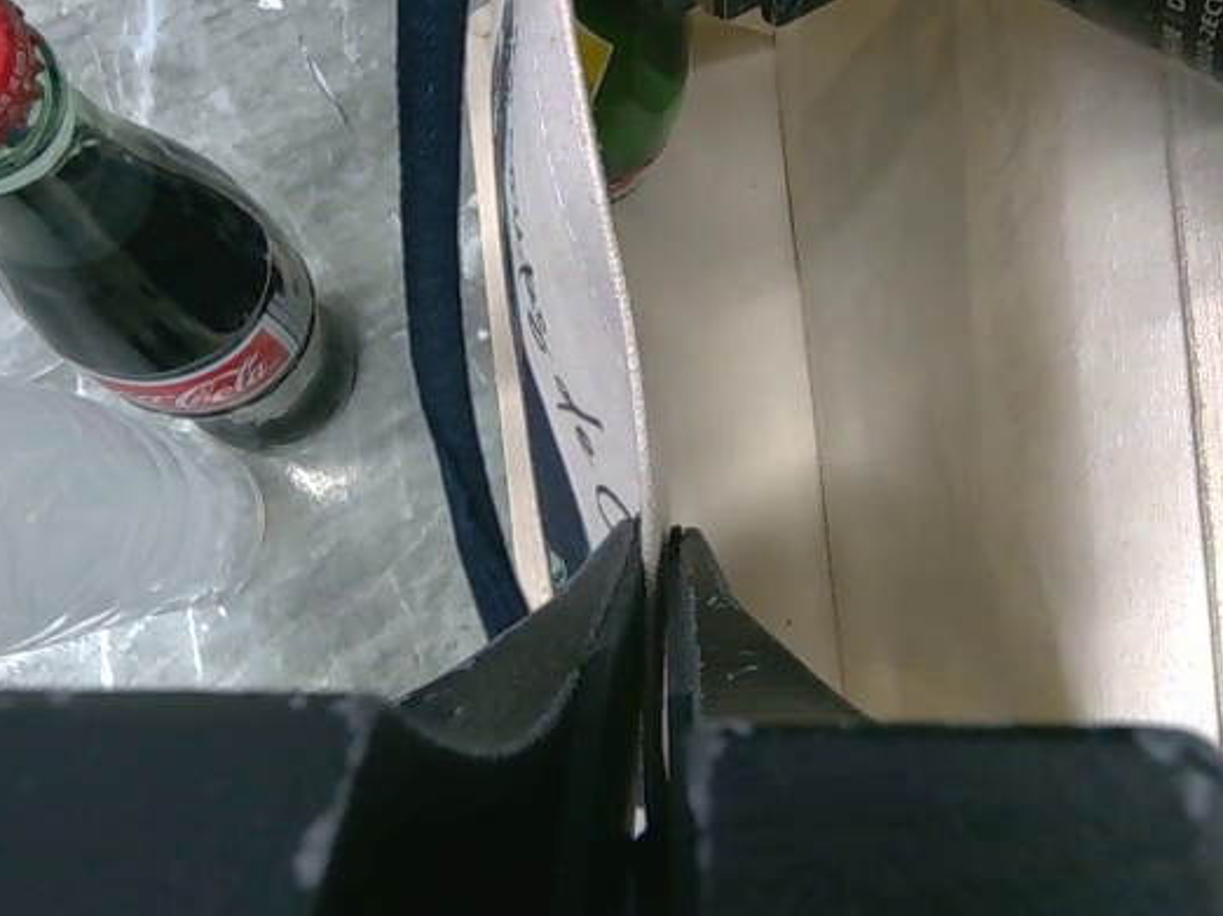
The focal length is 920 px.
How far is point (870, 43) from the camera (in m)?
0.330
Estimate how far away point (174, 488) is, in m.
0.248
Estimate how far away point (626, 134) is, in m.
0.312
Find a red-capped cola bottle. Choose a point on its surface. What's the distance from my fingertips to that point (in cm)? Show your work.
Where the fingertips would meet: pixel (660, 543), depth ≈ 14.9 cm
Red-capped cola bottle: pixel (155, 277), depth ≈ 18.4 cm
Forward = object depth - fingertip depth = 18.4 - 14.9 = 3.5 cm
Right of the fingertips ≈ -10.4 cm
Down from the fingertips ≈ -4.9 cm
Total distance = √(forward² + right² + down²) = √(3.5² + (-10.4)² + (-4.9)²) = 12.0 cm
